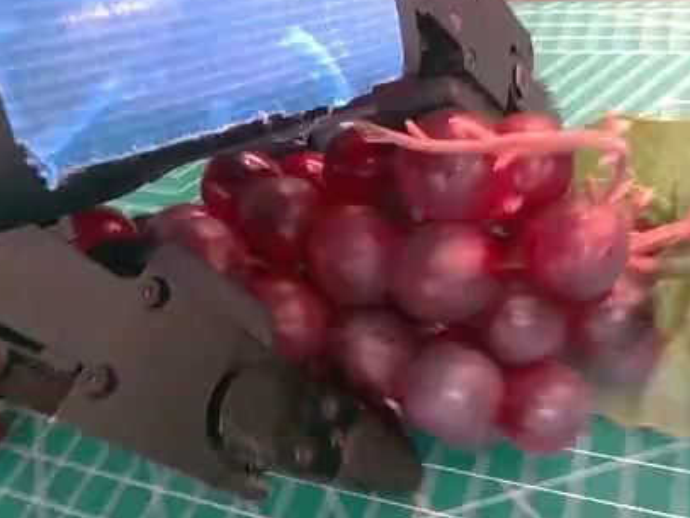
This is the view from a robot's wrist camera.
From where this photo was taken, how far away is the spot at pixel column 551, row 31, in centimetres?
24.2 centimetres
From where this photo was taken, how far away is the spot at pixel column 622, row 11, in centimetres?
24.2 centimetres
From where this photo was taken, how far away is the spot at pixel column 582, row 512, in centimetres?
11.6 centimetres
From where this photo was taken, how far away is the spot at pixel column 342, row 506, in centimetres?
12.9 centimetres
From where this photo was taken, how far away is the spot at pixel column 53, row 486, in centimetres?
14.9 centimetres
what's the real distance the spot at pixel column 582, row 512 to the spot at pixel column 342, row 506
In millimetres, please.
45 millimetres
